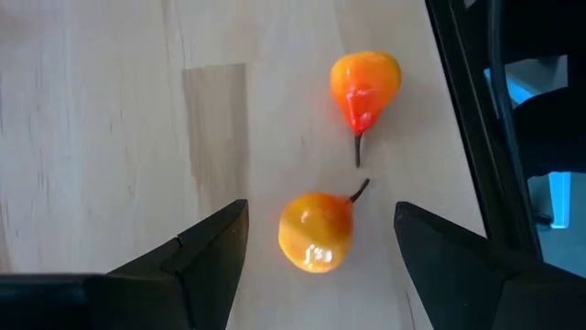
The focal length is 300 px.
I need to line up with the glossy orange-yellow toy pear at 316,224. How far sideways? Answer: Left 0.2 cm
